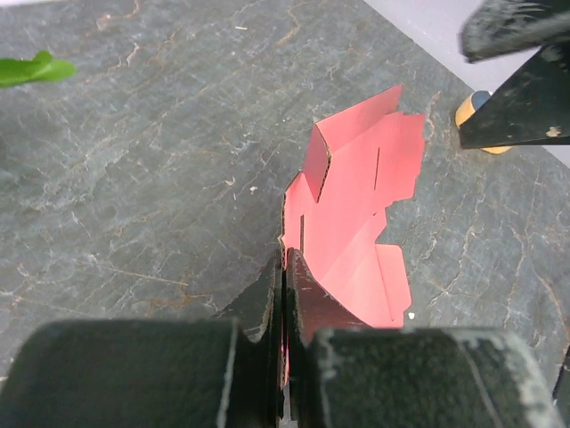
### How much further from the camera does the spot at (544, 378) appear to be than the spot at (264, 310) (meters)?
about 0.263 metres

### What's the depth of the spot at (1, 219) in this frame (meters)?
about 0.276 metres

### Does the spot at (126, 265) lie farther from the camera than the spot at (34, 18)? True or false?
false

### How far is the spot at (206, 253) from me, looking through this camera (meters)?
about 0.313 metres

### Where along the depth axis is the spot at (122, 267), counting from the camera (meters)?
about 0.285 metres

